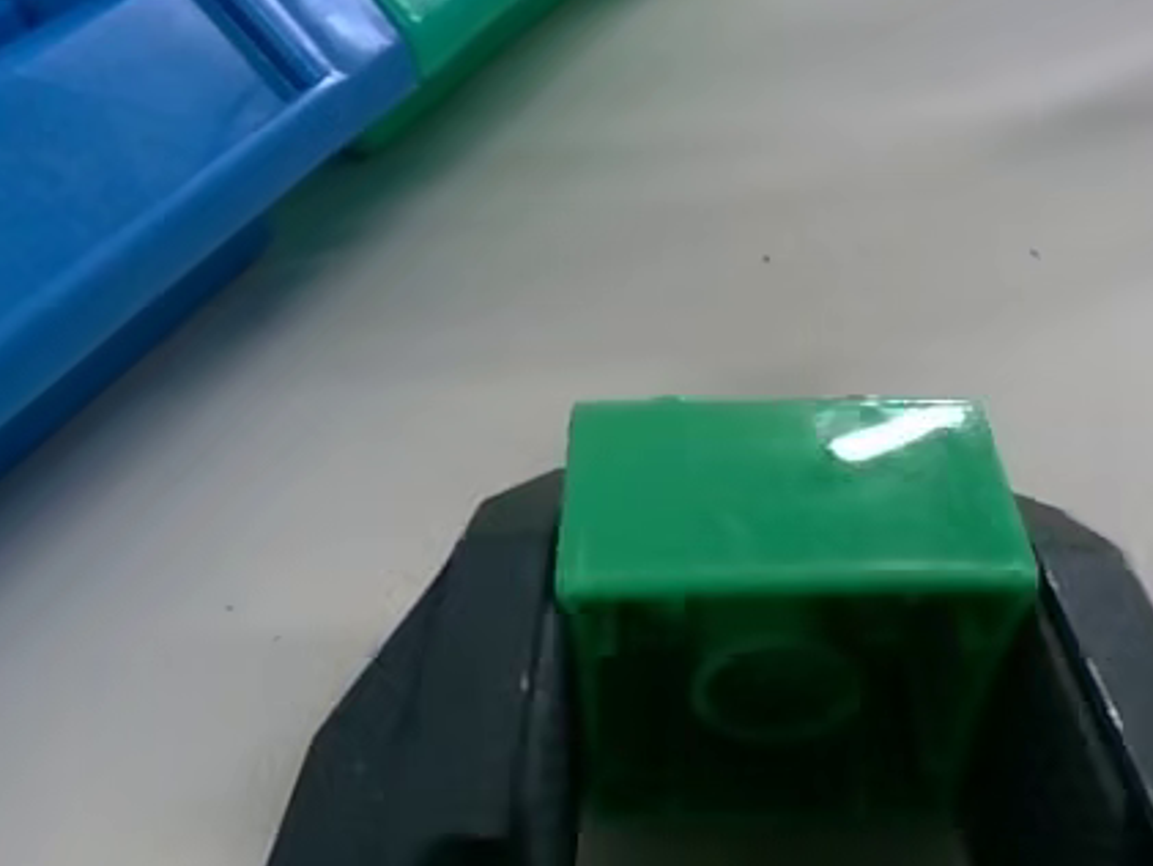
Prompt: Check whether the width of the green block @ column 798, row 582 is under 2 in. True or false?
Response: true

